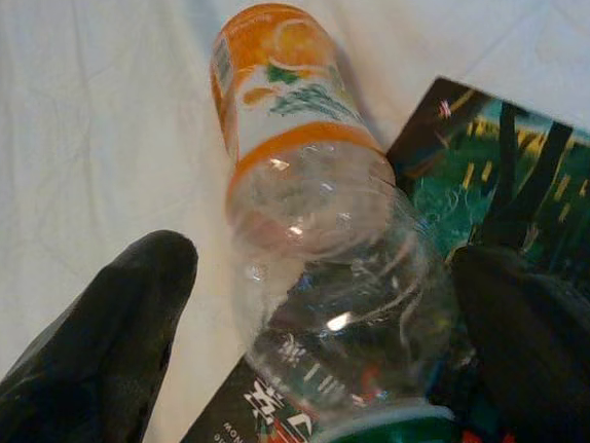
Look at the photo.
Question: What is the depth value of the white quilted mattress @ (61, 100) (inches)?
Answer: 11.9 inches

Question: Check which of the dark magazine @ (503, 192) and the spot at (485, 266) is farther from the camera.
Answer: the dark magazine @ (503, 192)

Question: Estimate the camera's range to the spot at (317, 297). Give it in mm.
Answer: 107 millimeters

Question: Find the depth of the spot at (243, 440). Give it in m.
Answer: 0.165 meters

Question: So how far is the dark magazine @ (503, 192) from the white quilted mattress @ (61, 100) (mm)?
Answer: 307 millimeters

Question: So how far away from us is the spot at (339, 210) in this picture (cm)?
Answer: 11.1 centimeters

